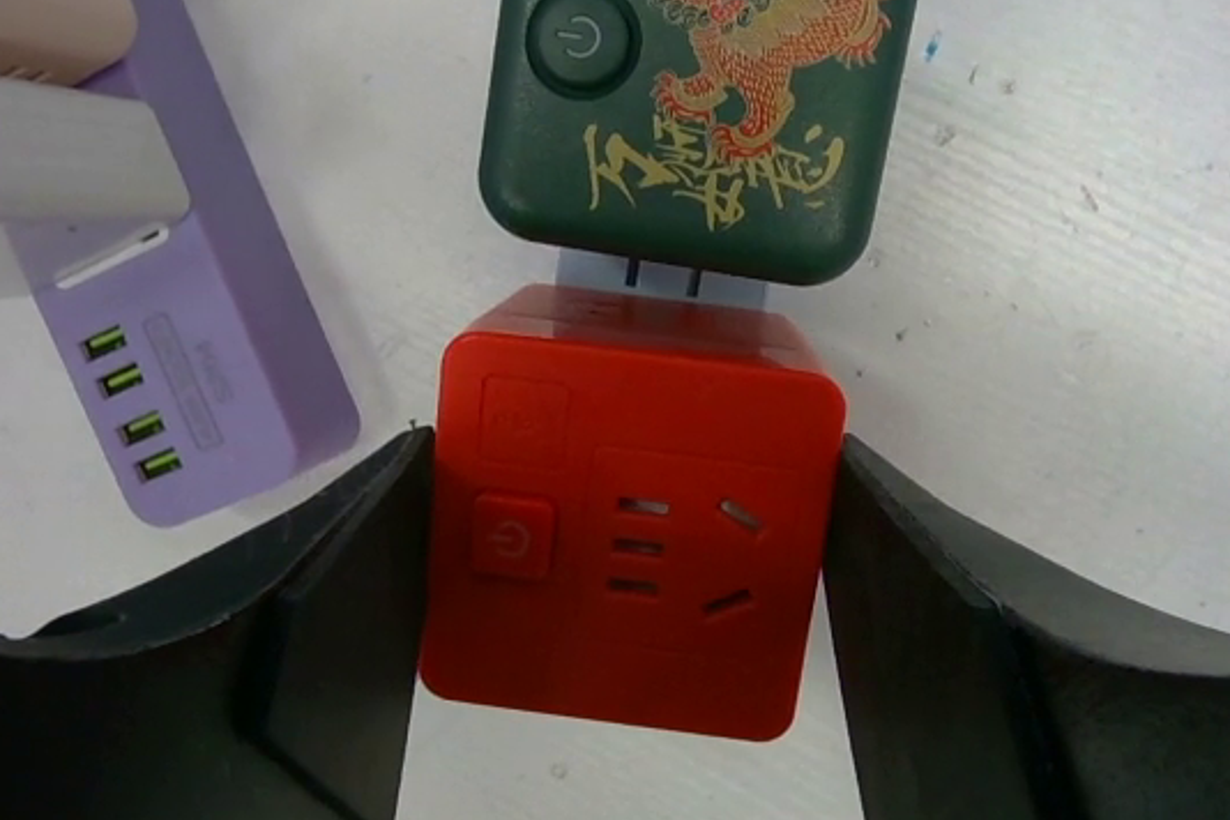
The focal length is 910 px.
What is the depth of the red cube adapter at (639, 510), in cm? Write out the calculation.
Real size ≈ 5.7 cm
Opposite edges: (435, 484), (823, 534)
Size in the image = sqrt((823 - 435)^2 + (534 - 484)^2) = 391 px
Distance = focal length * real size / size in the image = 910 * 5.7 / 391 = 13.3 cm
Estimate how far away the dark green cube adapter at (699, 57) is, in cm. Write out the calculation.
Real size ≈ 5.6 cm
Opposite edges: (498, 28), (896, 86)
Size in the image = sqrt((896 - 498)^2 + (86 - 28)^2) = 402 px
Distance = focal length * real size / size in the image = 910 * 5.6 / 402 = 12.7 cm
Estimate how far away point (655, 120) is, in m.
0.124
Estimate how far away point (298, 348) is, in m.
0.215
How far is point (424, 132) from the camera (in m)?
0.219
